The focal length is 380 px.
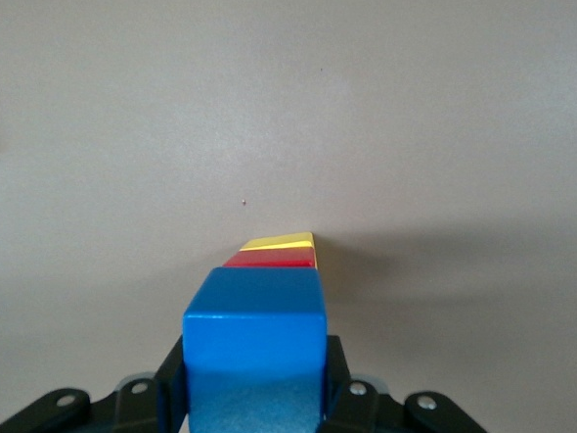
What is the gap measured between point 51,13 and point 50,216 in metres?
0.16

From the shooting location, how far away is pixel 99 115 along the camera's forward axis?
0.29m

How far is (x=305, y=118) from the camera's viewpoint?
0.935 ft

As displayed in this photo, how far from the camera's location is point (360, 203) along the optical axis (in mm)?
288

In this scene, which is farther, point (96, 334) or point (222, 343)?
point (96, 334)

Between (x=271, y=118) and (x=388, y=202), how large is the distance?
0.358 ft

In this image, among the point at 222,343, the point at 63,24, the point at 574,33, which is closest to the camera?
the point at 222,343

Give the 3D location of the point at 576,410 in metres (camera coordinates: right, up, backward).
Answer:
(0.223, -0.150, -0.291)

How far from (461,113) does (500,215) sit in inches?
3.20

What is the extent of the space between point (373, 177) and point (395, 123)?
4.3 cm

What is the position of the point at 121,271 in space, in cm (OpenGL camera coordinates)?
(-13.5, -4.5, -30.4)

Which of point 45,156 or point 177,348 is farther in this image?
point 45,156

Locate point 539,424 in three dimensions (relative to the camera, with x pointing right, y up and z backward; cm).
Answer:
(19.7, -16.3, -29.4)

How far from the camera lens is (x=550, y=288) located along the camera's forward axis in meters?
0.28

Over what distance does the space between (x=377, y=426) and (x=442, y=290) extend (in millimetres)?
208

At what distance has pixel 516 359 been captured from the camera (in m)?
0.29

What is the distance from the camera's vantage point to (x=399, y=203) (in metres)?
0.29

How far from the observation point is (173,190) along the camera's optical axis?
0.969 feet

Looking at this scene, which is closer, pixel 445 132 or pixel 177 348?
pixel 177 348

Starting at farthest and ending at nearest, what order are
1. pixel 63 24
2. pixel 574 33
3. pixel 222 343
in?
pixel 63 24, pixel 574 33, pixel 222 343

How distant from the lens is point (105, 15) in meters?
0.29

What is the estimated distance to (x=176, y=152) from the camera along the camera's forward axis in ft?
0.96

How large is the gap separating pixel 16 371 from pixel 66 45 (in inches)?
10.71
